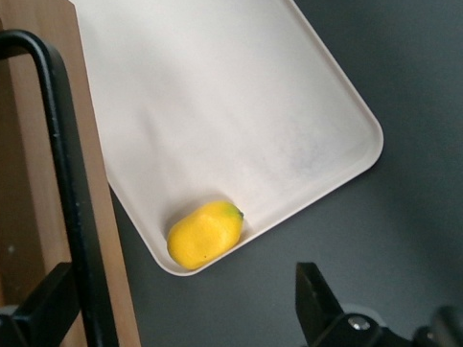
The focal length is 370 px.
how far sideways is the yellow lemon from the tool tip
=> Right by 0.009 m.
Estimate the straight-line distance from the gripper tips to the handle at pixel 7,43.
=> 0.117 m.
How far in front of the end effector tip, along its axis, is the yellow lemon?
=> 0.193 m.
